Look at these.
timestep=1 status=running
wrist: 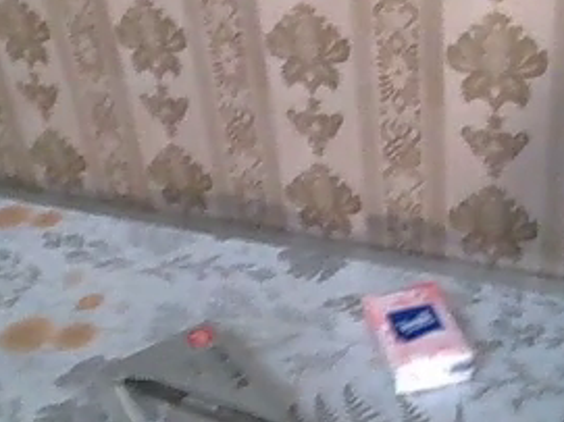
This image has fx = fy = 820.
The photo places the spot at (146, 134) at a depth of 73 cm.
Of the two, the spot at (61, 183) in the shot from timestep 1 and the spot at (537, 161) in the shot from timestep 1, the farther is the spot at (61, 183) in the shot from timestep 1.
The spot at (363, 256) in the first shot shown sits 66 cm from the camera.
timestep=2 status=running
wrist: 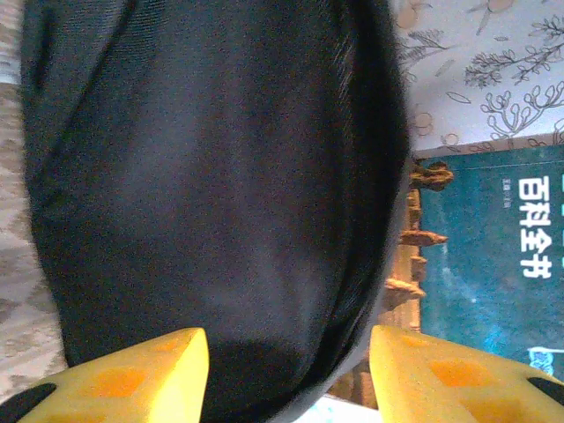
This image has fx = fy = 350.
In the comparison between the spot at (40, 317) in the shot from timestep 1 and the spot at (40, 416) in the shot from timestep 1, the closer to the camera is the spot at (40, 416) in the shot from timestep 1.
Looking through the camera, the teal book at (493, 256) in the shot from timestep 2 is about 18 cm away.
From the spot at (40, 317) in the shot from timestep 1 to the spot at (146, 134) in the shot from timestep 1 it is 19 cm.
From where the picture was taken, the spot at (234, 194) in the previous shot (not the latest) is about 72 cm away.
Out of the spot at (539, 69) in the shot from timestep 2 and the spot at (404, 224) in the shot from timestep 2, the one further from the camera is the spot at (404, 224) in the shot from timestep 2.
